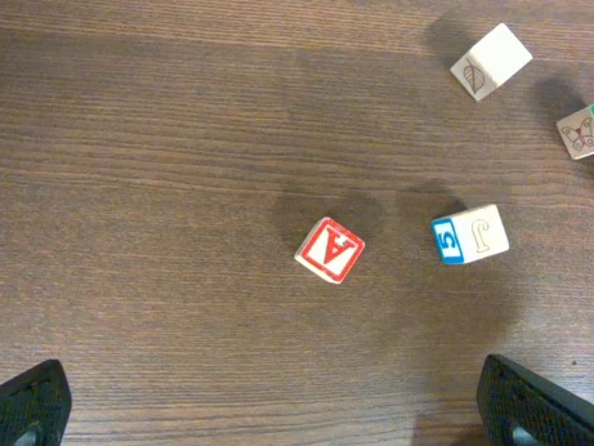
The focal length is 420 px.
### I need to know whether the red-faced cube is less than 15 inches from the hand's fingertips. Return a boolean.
True

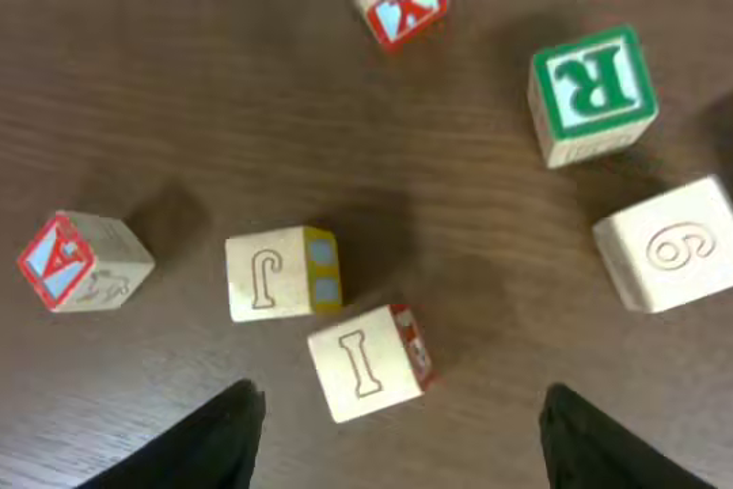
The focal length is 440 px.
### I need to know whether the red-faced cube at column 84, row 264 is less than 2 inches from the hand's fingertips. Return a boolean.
False

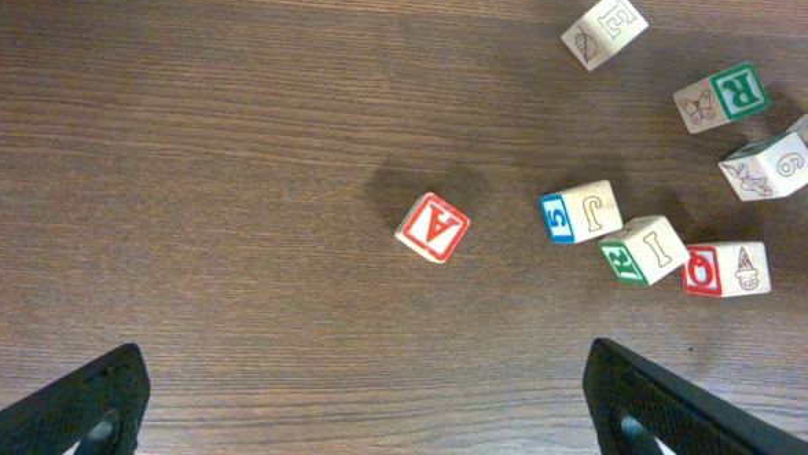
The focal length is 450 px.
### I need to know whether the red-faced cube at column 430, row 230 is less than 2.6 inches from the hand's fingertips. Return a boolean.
False

